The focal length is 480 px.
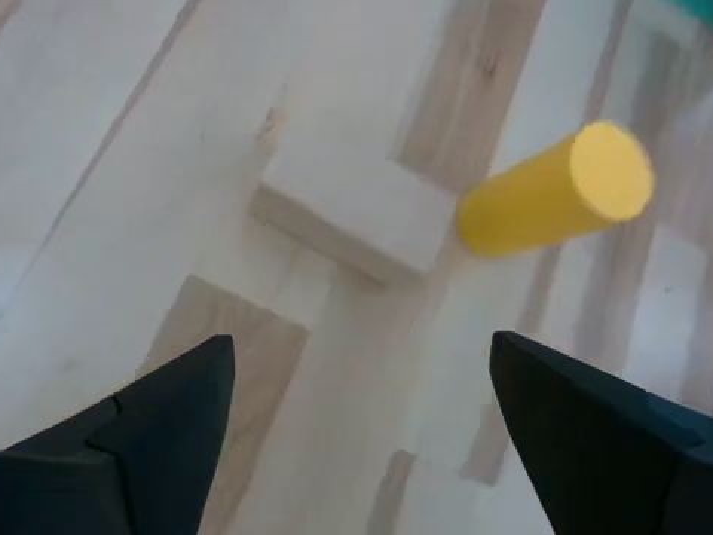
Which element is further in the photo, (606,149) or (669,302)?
(669,302)

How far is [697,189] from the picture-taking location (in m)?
0.246

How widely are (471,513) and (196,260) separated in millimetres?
133

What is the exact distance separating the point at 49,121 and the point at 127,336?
0.075m

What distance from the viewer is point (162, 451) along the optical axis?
0.221ft

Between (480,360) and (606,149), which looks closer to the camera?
(606,149)

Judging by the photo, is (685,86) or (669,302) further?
(685,86)

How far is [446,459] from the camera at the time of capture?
17.7 cm

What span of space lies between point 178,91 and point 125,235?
5.5 cm

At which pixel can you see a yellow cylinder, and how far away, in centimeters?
[551,189], 14.8 centimeters

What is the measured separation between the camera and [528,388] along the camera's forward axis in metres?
0.093

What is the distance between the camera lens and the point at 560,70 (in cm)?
22.8

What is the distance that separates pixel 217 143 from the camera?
166 mm

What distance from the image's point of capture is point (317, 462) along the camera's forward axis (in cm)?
16.0

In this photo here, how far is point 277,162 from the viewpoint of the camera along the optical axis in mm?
144

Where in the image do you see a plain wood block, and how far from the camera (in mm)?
[349, 223], 149 mm

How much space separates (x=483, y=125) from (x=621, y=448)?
16.3 centimetres

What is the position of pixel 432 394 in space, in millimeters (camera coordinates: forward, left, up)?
(179, -28, -47)

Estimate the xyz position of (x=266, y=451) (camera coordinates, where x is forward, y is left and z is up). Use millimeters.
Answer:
(155, 30, -60)
